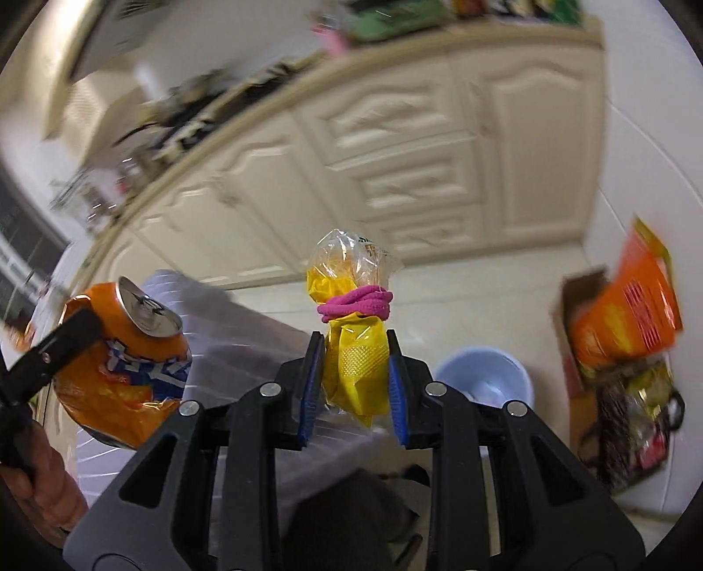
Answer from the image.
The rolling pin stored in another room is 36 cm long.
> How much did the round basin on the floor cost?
I can't tell its price from the photo.
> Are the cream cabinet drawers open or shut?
They're shut.
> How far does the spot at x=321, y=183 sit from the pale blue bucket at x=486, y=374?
72.5 cm
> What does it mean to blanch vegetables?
Boil them briefly, then chill them in ice water.
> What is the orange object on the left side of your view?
It's a crumpled orange drink can.
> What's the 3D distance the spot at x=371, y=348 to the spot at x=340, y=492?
30.8 cm
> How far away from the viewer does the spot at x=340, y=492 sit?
26.8 cm
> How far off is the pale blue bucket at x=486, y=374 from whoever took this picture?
63.0 cm
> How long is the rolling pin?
36 cm.
